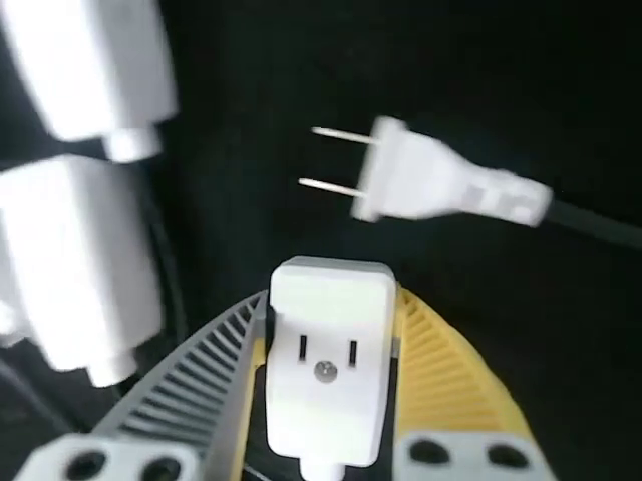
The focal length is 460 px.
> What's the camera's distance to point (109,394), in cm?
14.8 centimetres.
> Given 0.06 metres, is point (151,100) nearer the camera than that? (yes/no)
No.
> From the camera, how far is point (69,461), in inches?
2.7 inches.
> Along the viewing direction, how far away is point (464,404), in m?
0.086 metres.
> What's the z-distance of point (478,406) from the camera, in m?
0.084 metres.
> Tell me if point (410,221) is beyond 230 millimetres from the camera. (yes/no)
No.
